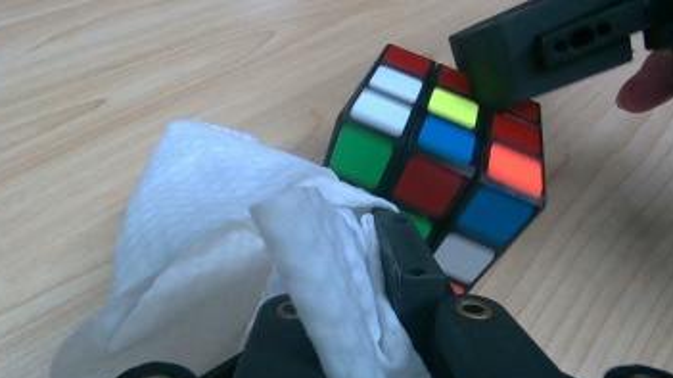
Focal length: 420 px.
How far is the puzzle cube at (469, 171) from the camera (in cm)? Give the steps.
Real size ~ 5.9 cm
Edges: (366, 77), (526, 223)
Size in pixels = sqrt((526 - 366)**2 + (223 - 77)**2) = 217 px
Distance from the camera = focal length * real size / size in pixels = 420 * 5.9 / 217 = 11.4 cm
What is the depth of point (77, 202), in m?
0.151
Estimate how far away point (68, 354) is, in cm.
10.7
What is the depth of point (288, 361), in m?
0.063
